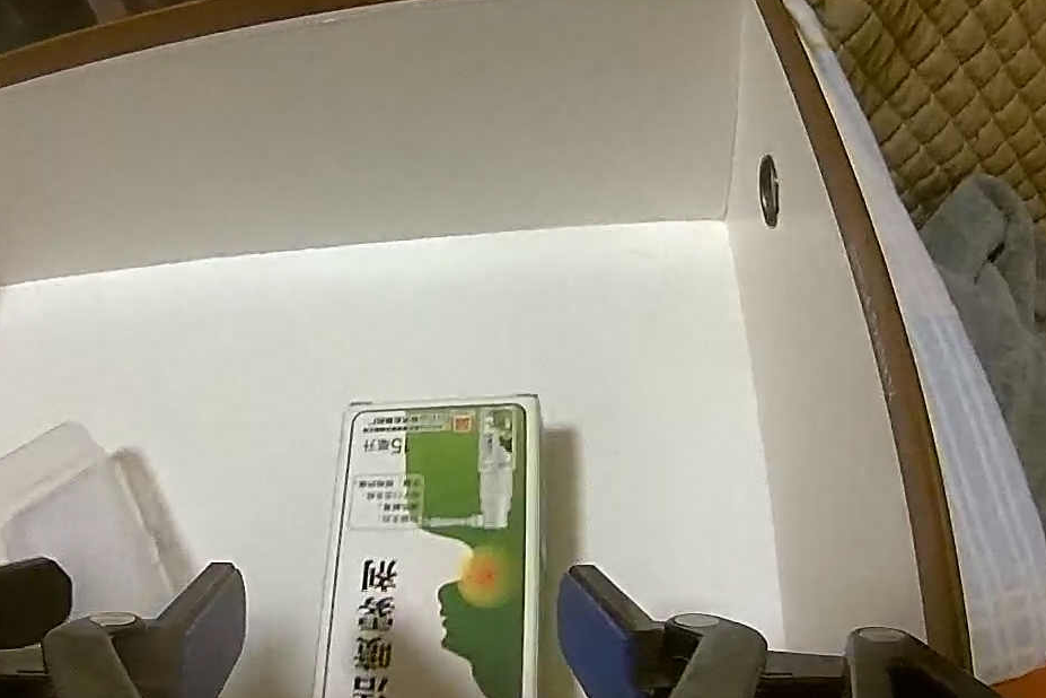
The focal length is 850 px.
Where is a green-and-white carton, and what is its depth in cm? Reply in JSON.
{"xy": [425, 672], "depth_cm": 19.6}
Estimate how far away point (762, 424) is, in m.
0.239
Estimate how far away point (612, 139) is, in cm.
25.6
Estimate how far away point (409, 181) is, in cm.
28.1
